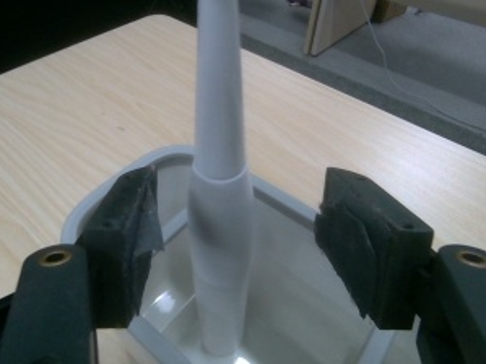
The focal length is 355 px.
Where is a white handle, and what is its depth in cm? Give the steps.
Position in the image: (218, 176)
Edges: (191, 168), (246, 168)
Span in the image = 246 - 191 = 55 px
Physical span ~ 1.7 cm
Depth = focal length * physical span / span in the image = 355 * 1.7 / 55 = 11.0 cm
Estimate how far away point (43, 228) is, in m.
0.27
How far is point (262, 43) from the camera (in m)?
1.85
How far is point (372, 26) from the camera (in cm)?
194.6
